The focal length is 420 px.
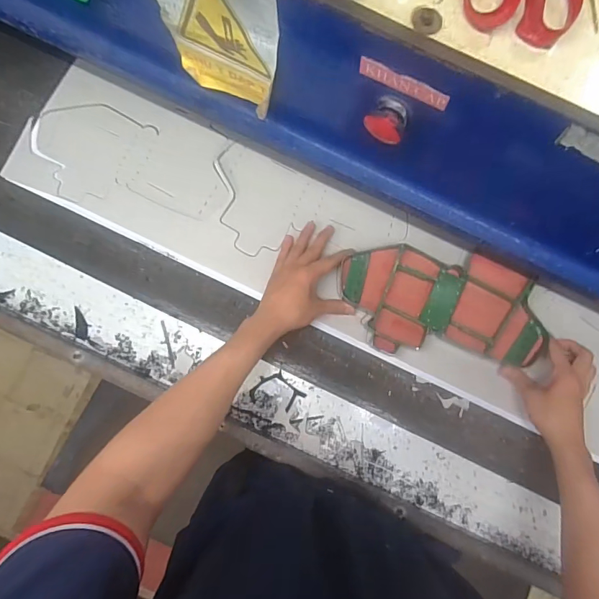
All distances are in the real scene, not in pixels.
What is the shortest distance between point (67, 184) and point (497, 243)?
0.61 m

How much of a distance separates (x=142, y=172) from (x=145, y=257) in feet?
0.43

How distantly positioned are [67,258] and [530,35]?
62.8 cm

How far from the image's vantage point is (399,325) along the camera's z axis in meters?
0.57

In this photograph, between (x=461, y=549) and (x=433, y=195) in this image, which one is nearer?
(x=433, y=195)

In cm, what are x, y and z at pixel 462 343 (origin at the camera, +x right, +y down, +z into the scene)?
(23.2, 6.3, 56.8)

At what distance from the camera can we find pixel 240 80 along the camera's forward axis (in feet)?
1.54

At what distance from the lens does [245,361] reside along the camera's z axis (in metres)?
0.49

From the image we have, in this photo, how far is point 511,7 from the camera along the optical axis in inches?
12.04

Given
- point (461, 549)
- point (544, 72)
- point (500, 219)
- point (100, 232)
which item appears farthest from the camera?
point (100, 232)

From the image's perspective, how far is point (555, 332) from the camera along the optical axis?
1.974 ft

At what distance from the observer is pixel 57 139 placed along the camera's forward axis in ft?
2.19

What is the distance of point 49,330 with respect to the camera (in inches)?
25.44

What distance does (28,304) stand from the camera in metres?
0.66

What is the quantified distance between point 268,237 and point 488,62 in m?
0.38

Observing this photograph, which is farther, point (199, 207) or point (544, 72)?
point (199, 207)

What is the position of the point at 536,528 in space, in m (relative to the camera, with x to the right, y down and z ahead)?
(0.345, 0.335, 0.566)

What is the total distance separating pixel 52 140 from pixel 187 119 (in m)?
0.20

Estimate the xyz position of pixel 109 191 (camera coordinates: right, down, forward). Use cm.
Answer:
(-27.4, -15.7, 64.9)

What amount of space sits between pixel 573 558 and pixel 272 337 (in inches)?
16.10

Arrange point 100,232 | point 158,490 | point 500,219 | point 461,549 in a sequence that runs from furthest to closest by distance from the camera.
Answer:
1. point 100,232
2. point 461,549
3. point 500,219
4. point 158,490

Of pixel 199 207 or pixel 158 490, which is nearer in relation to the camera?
pixel 158 490

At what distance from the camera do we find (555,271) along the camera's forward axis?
18.75 inches
